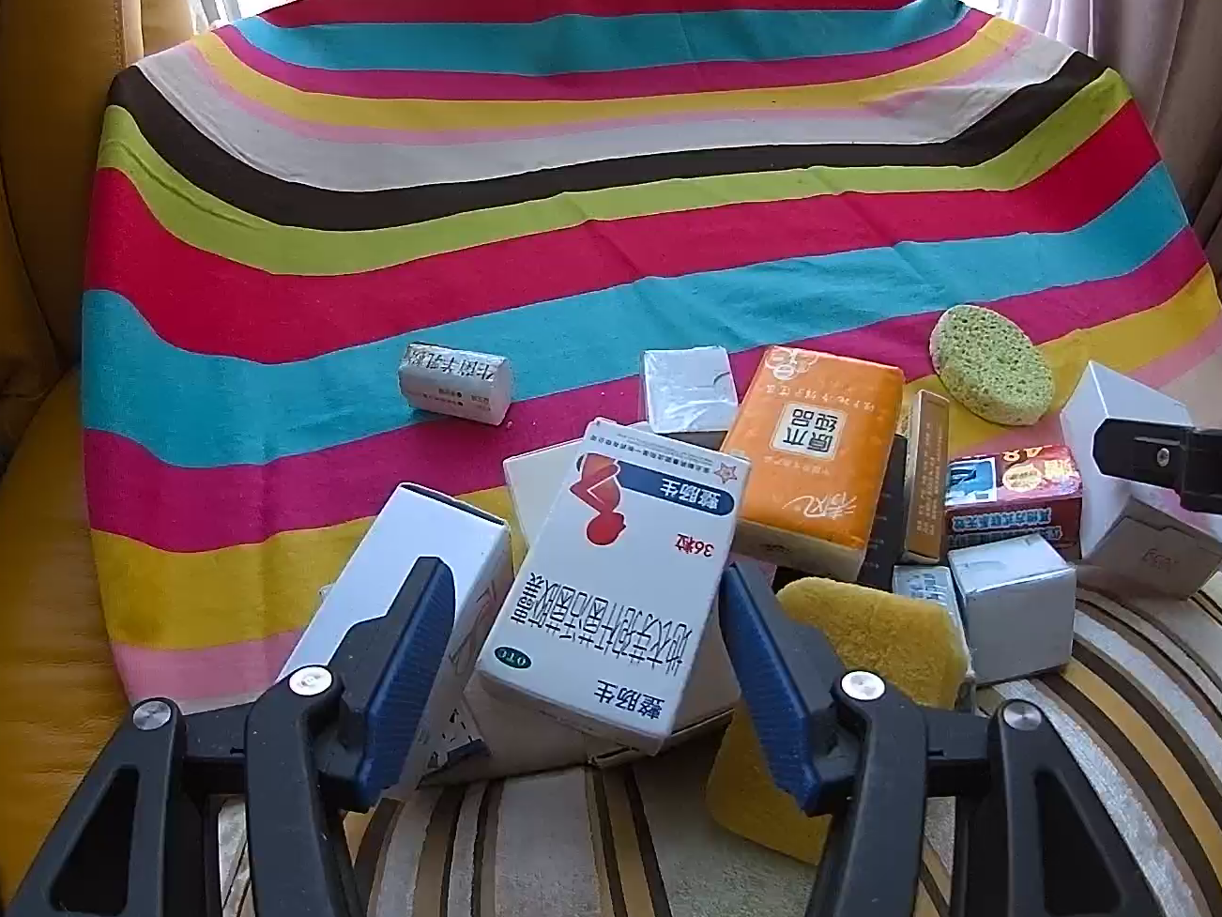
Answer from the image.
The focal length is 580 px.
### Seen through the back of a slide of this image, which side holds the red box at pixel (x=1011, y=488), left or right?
left

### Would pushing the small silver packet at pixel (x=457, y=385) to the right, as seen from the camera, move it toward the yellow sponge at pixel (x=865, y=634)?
yes

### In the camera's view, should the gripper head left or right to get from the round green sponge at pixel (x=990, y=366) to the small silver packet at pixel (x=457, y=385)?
left

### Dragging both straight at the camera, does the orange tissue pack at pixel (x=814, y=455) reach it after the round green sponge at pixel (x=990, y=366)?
no

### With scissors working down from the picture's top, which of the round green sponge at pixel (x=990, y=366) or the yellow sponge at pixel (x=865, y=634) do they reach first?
the round green sponge

